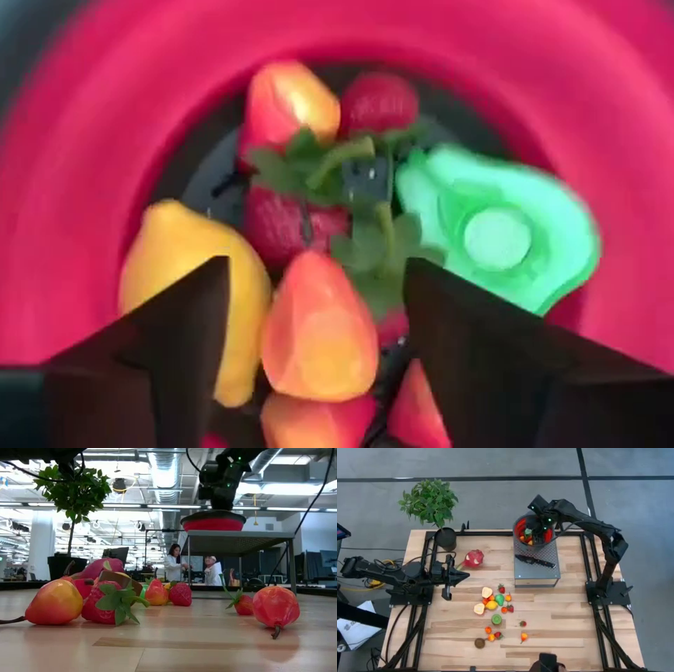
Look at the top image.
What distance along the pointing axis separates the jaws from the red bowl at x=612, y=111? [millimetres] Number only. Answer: 24
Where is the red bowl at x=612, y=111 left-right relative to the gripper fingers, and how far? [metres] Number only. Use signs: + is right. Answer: 0.079
